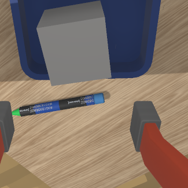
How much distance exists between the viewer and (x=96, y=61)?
209 mm

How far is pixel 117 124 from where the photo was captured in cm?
32.1

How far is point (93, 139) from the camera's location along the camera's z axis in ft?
1.09

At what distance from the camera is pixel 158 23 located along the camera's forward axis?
0.827 ft

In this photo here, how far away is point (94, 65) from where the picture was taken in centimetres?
21.1

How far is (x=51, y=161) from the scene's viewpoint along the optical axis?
1.159 ft

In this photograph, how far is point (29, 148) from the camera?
33.8 cm

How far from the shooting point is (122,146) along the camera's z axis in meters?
0.34
